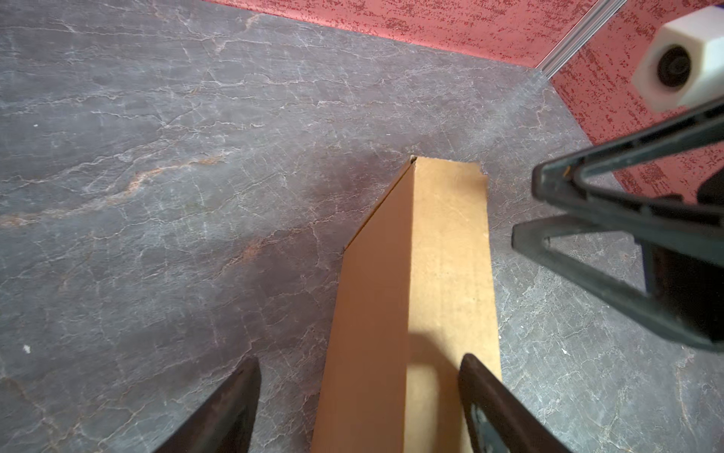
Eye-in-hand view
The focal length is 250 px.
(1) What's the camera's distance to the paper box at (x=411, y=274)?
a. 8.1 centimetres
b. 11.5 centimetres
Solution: b. 11.5 centimetres
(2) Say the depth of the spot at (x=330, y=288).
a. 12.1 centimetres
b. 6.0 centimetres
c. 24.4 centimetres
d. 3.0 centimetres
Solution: c. 24.4 centimetres
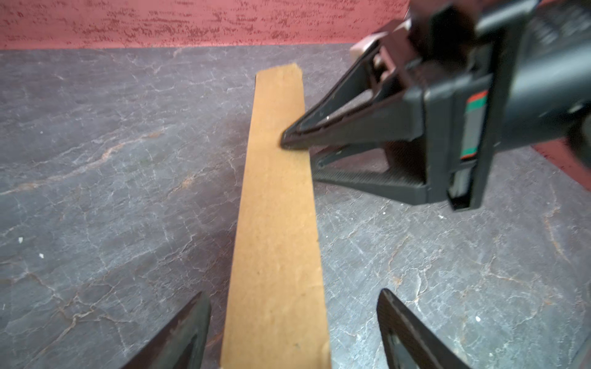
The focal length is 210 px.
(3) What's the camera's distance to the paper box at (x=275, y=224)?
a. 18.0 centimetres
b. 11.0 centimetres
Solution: b. 11.0 centimetres
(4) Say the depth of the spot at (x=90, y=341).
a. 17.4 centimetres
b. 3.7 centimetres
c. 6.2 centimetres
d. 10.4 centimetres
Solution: a. 17.4 centimetres
